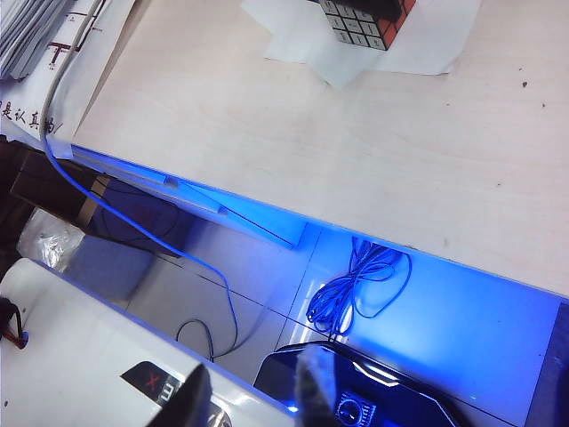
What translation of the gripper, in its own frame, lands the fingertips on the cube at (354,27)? 0.061 m right, 0.032 m up and 0.344 m forward.
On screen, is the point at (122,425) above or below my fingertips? Below.
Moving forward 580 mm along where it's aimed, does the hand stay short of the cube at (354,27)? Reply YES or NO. NO.
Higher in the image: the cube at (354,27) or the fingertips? The cube at (354,27).
